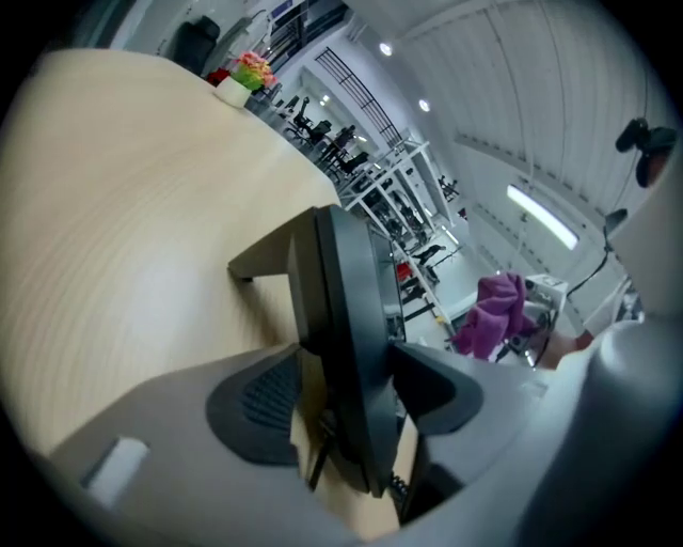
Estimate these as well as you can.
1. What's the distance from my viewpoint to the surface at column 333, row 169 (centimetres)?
Estimated at 396.0 centimetres.
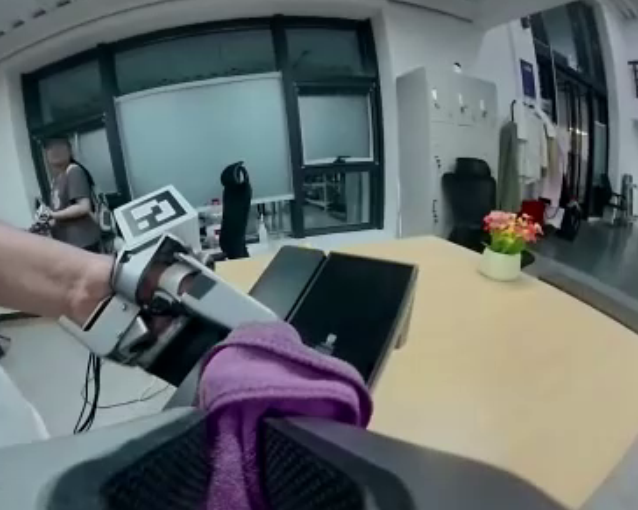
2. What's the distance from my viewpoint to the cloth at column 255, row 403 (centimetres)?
Estimated at 8.5 centimetres.
